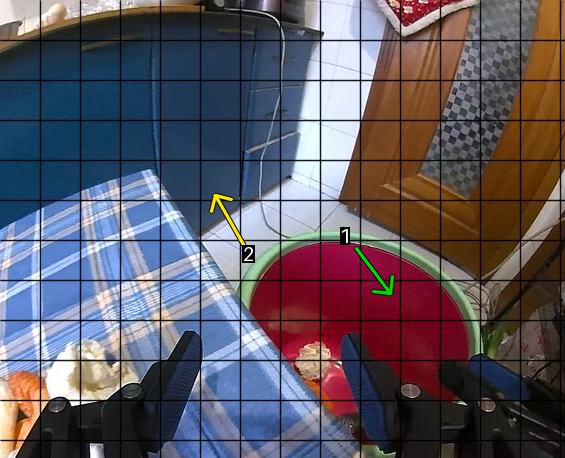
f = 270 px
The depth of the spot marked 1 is 33.3 centimeters.
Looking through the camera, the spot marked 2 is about 97.6 centimeters away.
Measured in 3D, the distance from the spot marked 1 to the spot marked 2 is 77.8 centimeters.
